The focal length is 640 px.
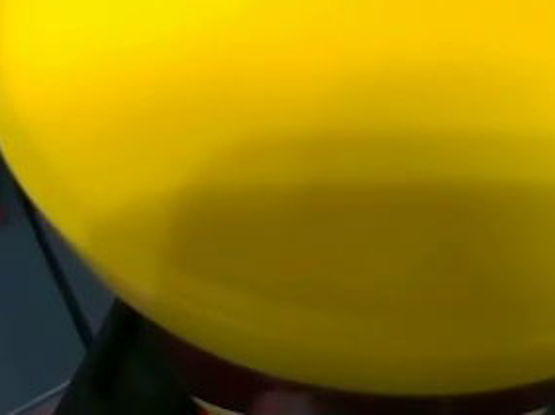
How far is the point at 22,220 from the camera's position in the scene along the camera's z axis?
407 mm

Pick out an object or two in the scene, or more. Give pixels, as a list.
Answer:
- yellow lid (389, 100)

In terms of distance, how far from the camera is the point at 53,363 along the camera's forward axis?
13.17 inches

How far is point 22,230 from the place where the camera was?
1.317 feet

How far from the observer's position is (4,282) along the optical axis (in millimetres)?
374
